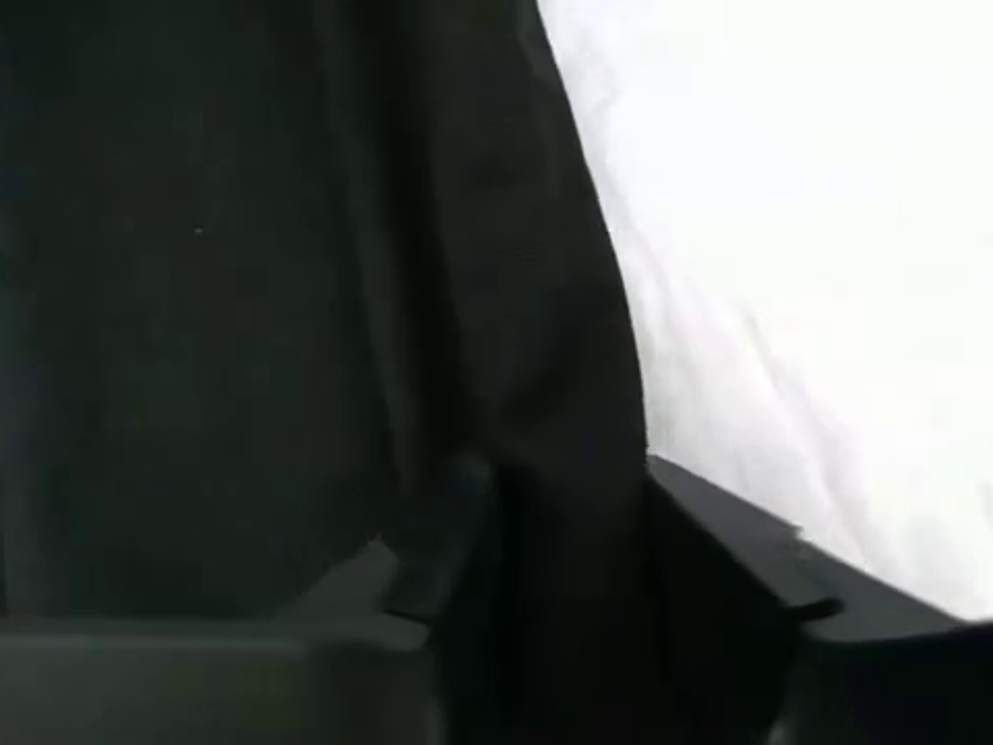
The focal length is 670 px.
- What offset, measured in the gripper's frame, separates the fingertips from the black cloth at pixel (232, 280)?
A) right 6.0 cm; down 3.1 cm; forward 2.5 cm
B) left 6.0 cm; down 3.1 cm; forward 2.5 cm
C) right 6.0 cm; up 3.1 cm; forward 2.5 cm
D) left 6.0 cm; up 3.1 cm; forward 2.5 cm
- D) left 6.0 cm; up 3.1 cm; forward 2.5 cm
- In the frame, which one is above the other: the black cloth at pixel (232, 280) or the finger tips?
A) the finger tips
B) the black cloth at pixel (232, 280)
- B) the black cloth at pixel (232, 280)
